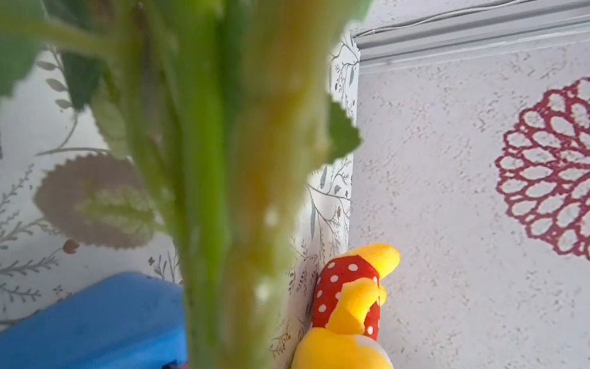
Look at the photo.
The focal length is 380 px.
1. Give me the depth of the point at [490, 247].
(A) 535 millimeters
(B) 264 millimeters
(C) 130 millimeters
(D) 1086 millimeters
A
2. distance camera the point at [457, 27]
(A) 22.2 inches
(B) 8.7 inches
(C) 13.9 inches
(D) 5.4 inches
A
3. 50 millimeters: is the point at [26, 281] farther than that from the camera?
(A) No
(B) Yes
B
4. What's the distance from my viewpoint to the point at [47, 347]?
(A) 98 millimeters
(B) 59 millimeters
A
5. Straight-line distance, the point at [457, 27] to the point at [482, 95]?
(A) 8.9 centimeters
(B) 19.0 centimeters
A
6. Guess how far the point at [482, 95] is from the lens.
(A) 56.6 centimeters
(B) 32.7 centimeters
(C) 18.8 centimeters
A
